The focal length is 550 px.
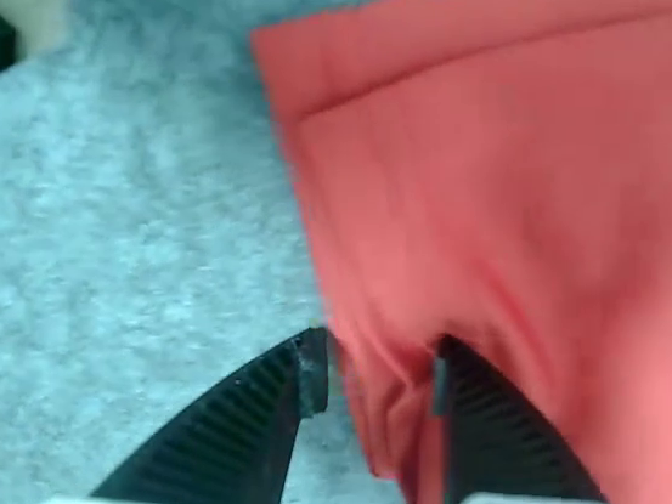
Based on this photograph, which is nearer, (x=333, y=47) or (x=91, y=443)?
(x=333, y=47)

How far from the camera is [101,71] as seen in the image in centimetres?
9.7

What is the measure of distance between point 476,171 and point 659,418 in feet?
0.232

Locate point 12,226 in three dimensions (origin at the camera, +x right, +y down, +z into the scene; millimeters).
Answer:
(-65, -5, 113)

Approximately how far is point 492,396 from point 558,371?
2.4cm

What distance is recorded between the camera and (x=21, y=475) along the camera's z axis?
155 mm

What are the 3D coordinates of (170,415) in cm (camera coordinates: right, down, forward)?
(-4.1, 4.1, 14.1)

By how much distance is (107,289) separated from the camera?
12.1 centimetres

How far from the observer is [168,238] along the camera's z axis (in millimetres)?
115

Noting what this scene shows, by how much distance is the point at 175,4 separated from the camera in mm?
91

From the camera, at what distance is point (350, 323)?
0.115 m

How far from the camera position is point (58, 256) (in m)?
0.117

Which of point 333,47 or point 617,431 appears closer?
point 333,47

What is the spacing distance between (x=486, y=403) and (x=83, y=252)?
8.6 cm

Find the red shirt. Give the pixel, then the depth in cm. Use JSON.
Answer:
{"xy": [506, 192], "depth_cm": 10.1}

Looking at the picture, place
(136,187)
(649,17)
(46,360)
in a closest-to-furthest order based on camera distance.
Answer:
1. (649,17)
2. (136,187)
3. (46,360)

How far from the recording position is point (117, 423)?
14.2 cm
